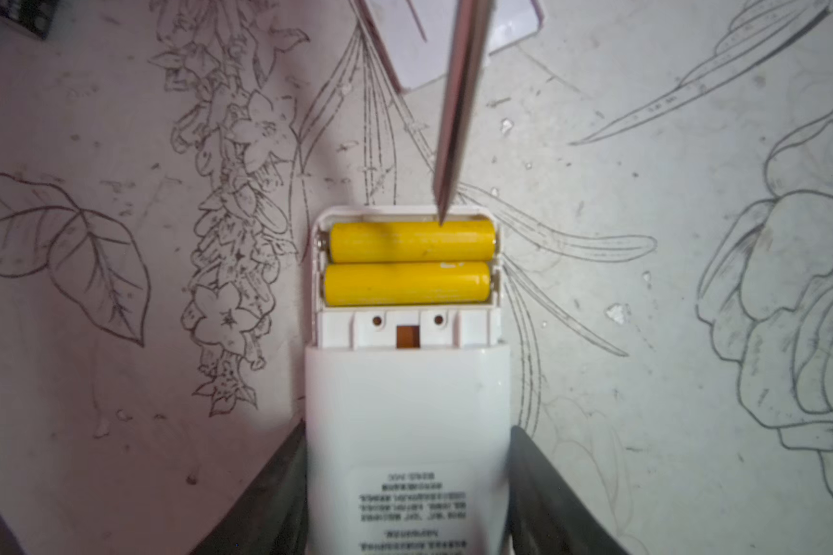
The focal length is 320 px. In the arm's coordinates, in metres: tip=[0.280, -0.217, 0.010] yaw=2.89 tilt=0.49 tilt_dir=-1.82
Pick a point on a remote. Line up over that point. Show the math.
Remote: pixel (408, 387)
Spot straight below the gripper: (405, 447)
Error right in the picture ≈ 0.001 m
Error up in the picture ≈ 0.021 m
Picture right, in the arm's axes = (cos(yaw), sin(yaw)) = (cos(2.89), sin(2.89)) = (-0.969, 0.249)
Picture up, in the arm's axes = (-sin(yaw), cos(yaw)) = (-0.249, -0.969)
Move = error right × picture right + error up × picture up = 0.001 × (-0.969, 0.249) + 0.021 × (-0.249, -0.969) = (-0.006, -0.020) m
New position = tip + move = (0.280, -0.217) + (-0.006, -0.020) = (0.274, -0.237) m
Distance to move = √((-0.006)² + (-0.020)²) = 0.021 m
Lined up before moving (within 0.02 m)? 0.021 ≥ 0.02, so no
